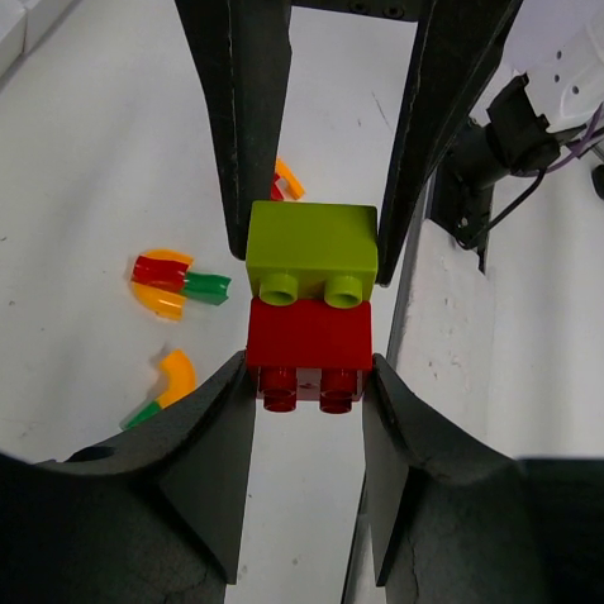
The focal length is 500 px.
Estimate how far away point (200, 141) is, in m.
0.409
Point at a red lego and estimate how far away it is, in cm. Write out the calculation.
Pixel: (308, 345)
Endpoints: (247, 353), (371, 358)
Size in pixels = √((371 - 247)² + (358 - 353)²) = 124 px
True size ≈ 3.1 cm
Distance = focal length · true size / size in pixels = 500 · 3.1 / 124 = 12.5 cm
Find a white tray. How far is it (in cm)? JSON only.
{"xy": [15, 22], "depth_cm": 30.9}
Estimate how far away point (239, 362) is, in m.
0.131
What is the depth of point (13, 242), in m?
0.305
